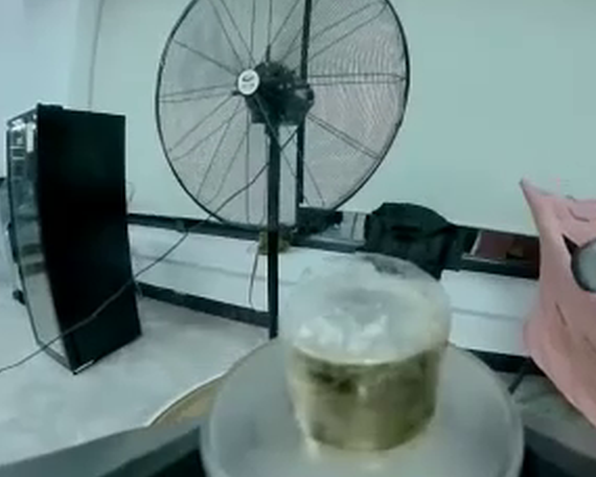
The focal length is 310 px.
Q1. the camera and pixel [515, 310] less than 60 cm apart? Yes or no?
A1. no

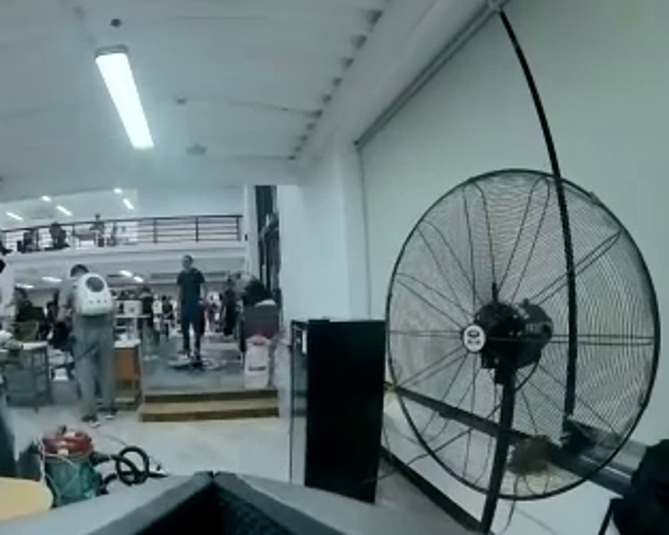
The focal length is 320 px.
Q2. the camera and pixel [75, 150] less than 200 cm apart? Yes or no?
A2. no

